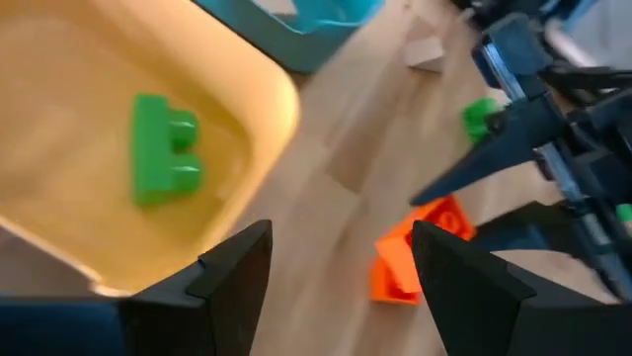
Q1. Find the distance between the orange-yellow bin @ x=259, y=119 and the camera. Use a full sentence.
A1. The picture puts the orange-yellow bin @ x=259, y=119 at a depth of 22.0 cm.

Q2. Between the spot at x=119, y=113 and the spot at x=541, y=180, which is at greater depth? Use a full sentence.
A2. Looking at the spot at x=119, y=113 and the spot at x=541, y=180, the one further back is the spot at x=541, y=180.

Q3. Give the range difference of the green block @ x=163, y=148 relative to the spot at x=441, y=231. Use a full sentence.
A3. The depth gap between the spot at x=441, y=231 and the farther green block @ x=163, y=148 is 9.7 cm.

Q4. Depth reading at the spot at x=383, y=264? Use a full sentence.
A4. The z-distance from the camera to the spot at x=383, y=264 is 24.7 cm.

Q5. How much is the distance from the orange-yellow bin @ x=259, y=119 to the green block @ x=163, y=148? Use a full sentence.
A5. The actual distance between the orange-yellow bin @ x=259, y=119 and the green block @ x=163, y=148 is close to 6.4 cm.

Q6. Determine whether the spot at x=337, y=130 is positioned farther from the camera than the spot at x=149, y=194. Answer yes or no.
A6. yes

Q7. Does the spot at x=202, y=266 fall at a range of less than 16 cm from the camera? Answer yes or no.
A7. yes

